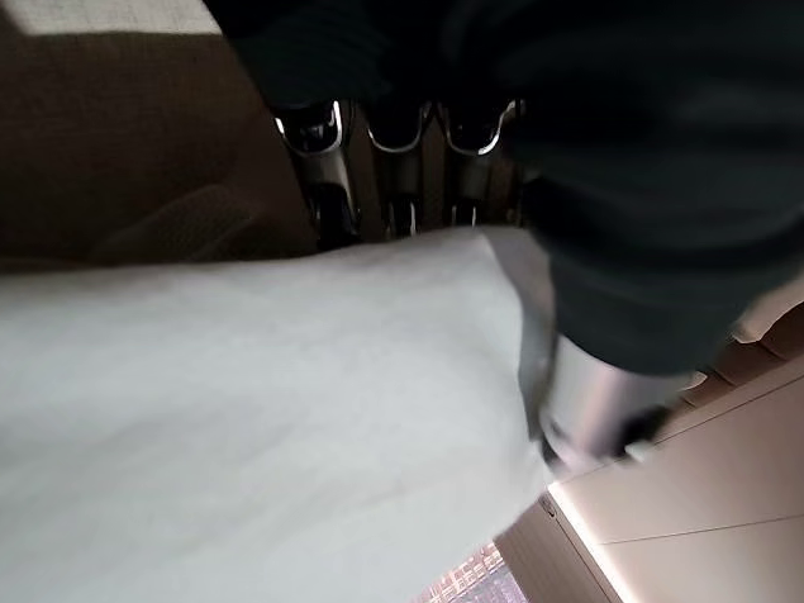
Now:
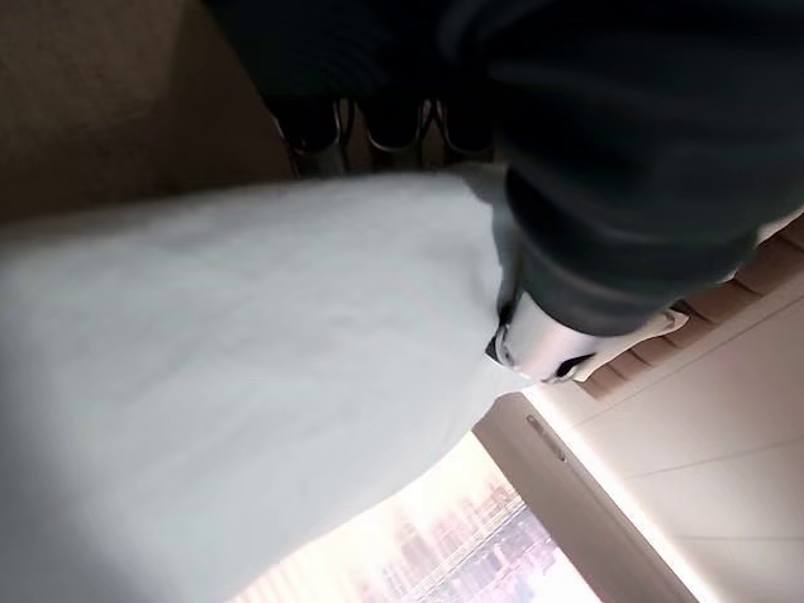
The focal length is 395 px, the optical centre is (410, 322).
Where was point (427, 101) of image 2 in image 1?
on the gripper
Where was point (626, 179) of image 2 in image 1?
on the gripper
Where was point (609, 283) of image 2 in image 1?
on the gripper
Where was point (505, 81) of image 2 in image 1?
on the gripper
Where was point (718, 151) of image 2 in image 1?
on the gripper
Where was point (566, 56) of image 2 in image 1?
on the gripper
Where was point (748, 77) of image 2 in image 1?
on the gripper
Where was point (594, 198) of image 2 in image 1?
on the gripper
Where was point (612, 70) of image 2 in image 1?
on the gripper
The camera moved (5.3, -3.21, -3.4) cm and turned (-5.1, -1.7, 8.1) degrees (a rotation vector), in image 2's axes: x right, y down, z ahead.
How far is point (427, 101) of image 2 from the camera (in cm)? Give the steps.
Match in image 1: it moves with the camera, so can't triangulate
Depth: about 10.3 cm
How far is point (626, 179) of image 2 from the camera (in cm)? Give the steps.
Match in image 1: it moves with the camera, so can't triangulate
Depth: about 6.6 cm
